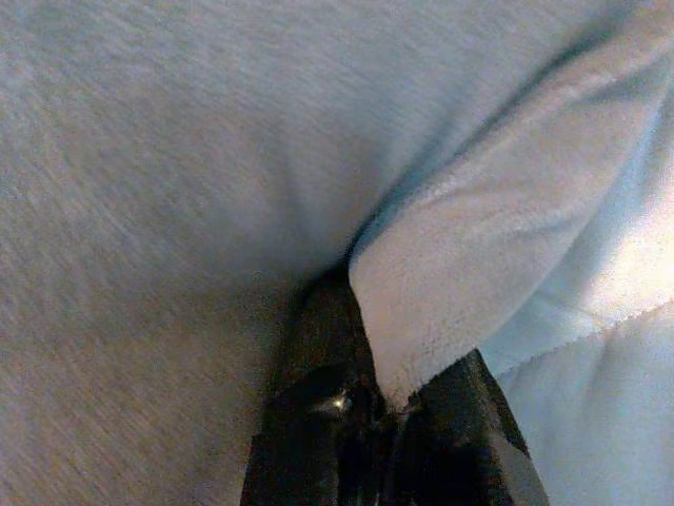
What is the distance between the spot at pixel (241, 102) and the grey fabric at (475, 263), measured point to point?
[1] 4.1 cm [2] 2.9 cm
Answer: 1
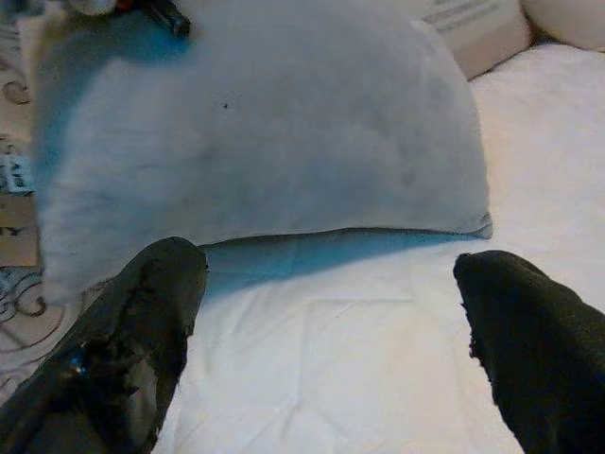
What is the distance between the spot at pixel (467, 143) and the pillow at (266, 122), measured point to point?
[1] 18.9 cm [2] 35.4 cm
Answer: 1
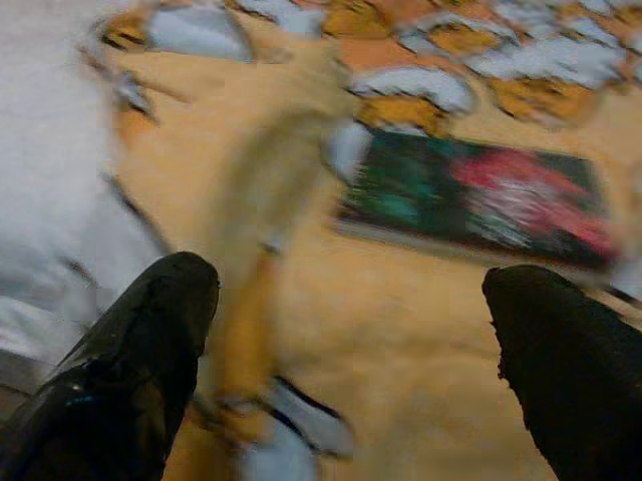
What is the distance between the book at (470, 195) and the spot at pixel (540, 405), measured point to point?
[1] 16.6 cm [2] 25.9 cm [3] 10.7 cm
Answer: 2
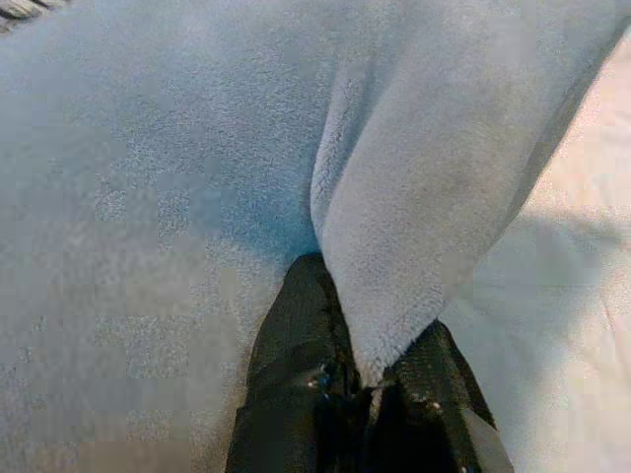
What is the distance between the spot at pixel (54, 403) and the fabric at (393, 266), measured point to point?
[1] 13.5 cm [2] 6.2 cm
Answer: 2
